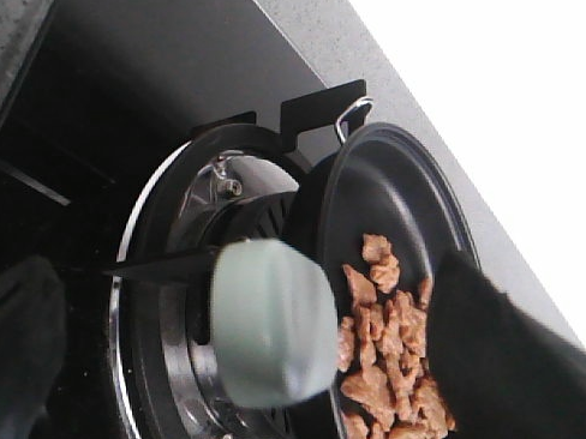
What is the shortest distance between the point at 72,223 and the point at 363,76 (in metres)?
0.300

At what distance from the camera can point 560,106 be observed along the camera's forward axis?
1.728 ft

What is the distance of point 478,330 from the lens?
95mm

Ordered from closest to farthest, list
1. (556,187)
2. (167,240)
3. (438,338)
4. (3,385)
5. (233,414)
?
(3,385)
(438,338)
(167,240)
(233,414)
(556,187)

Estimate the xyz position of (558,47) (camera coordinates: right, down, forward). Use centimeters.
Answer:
(20.7, -13.5, 46.6)

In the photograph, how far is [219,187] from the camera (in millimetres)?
246

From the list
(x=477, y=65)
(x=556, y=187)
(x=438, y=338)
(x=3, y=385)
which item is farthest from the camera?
(x=556, y=187)

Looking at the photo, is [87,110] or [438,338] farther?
[87,110]

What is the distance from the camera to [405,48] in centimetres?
49.0

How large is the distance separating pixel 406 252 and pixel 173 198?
0.417 feet

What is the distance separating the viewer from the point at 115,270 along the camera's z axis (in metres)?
0.192

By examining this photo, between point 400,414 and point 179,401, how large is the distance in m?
0.087

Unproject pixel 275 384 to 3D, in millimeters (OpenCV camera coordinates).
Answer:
(-3, 27, 98)

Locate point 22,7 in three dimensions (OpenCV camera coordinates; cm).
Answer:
(-9.8, -7.7, 20.6)

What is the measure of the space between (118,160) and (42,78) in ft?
0.135

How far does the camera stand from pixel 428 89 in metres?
0.532

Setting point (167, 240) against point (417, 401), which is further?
point (417, 401)

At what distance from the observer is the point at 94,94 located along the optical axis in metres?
0.225

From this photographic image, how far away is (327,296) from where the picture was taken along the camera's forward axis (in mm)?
142

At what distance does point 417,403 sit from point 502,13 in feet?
1.034

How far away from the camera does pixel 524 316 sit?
8.8 centimetres

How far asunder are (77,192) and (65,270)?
0.029 m

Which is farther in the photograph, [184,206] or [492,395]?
[184,206]
